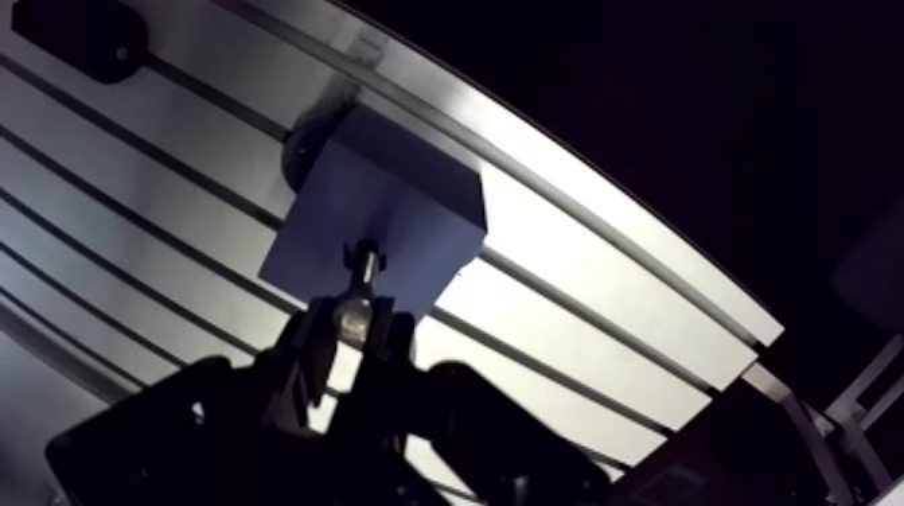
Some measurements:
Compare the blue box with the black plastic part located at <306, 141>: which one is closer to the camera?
The blue box
